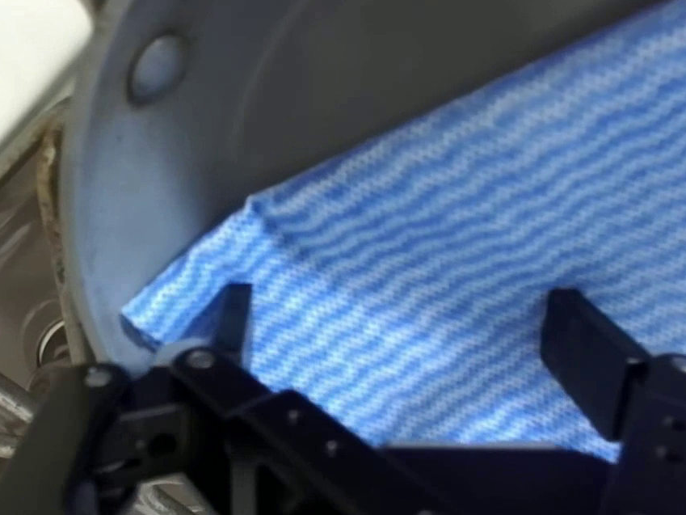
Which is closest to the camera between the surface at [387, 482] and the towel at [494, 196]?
The surface at [387, 482]
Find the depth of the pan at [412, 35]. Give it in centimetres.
14.0 centimetres
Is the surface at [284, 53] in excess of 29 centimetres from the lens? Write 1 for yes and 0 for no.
0
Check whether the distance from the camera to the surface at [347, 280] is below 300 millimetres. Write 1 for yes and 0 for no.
1
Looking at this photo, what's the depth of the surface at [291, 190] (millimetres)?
153 millimetres
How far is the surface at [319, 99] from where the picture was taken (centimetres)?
14.6 centimetres
